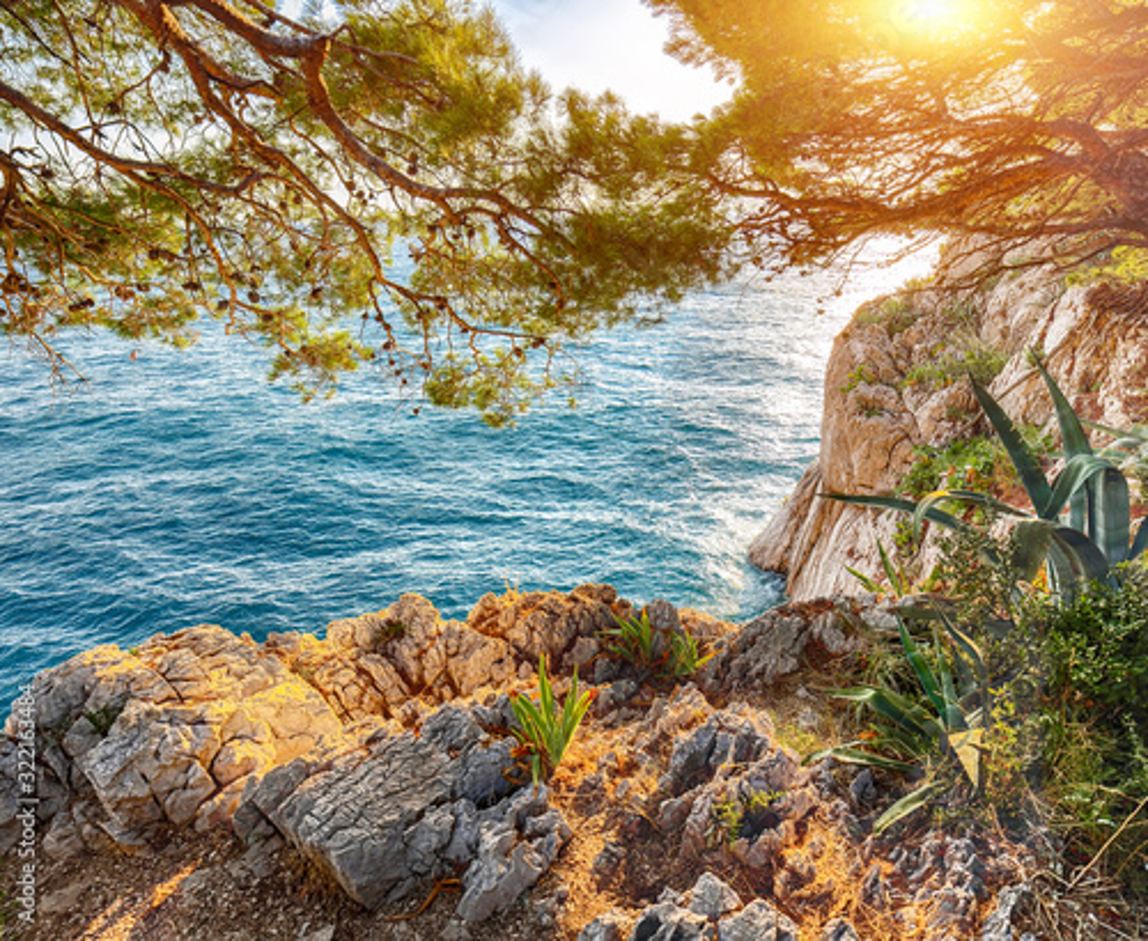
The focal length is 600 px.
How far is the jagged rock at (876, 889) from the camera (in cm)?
283.2
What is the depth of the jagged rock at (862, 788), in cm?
342.4
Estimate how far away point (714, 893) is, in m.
2.756
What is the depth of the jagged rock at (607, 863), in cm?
332.3
